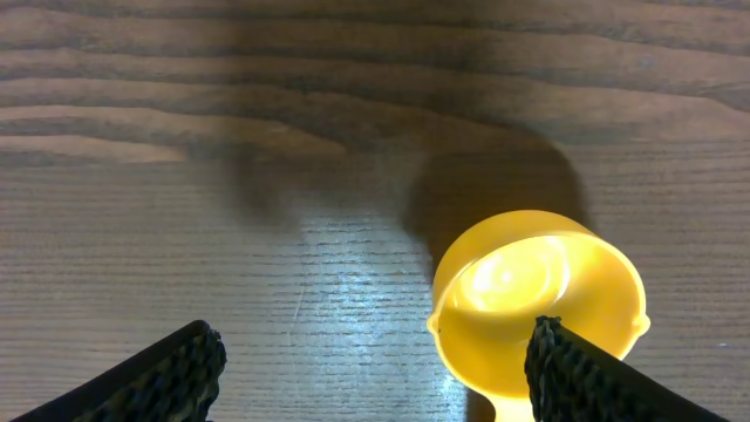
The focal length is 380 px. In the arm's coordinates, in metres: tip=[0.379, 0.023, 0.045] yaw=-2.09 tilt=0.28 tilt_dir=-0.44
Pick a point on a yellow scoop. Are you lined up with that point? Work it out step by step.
Yellow scoop: at (527, 267)
Where the gripper would land: (379, 274)
Offset right in the picture ≈ 0.056 m
Offset up in the picture ≈ 0.005 m
Picture right, in the arm's axes = (cos(yaw), sin(yaw)) = (cos(-2.09), sin(-2.09)) = (-0.496, -0.868)
Picture up, in the arm's axes = (-sin(yaw), cos(yaw)) = (0.868, -0.496)
Move = offset right × picture right + offset up × picture up = 0.056 × (-0.496, -0.868) + 0.005 × (0.868, -0.496) = (-0.023, -0.051) m
New position = tip + move = (0.379, 0.023) + (-0.023, -0.051) = (0.356, -0.028) m
Length of the move = √((-0.023)² + (-0.051)²) = 0.056 m
Lined up (within 0.02 m)? 0.056 ≥ 0.02, so no
